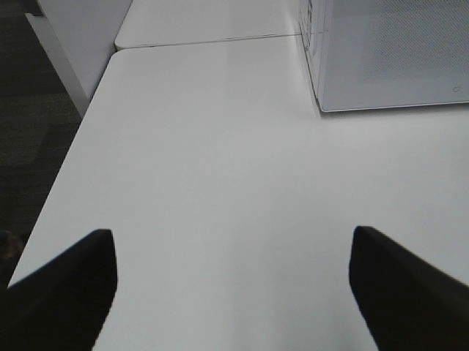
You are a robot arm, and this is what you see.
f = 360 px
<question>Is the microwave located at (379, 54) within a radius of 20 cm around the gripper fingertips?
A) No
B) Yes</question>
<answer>A</answer>
